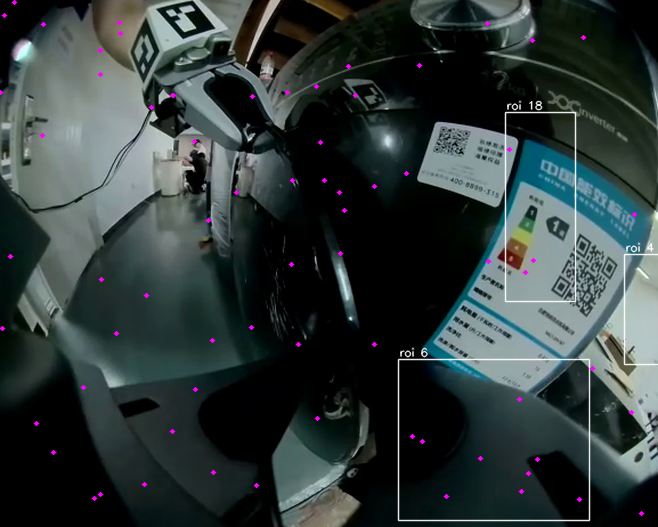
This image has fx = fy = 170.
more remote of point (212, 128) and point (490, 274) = Point (212, 128)
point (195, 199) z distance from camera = 257.9 cm
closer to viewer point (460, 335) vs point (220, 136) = Point (460, 335)
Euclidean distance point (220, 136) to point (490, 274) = 23.1 cm
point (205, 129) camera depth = 12.4 cm
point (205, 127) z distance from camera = 12.2 cm
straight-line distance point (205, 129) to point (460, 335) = 25.5 cm
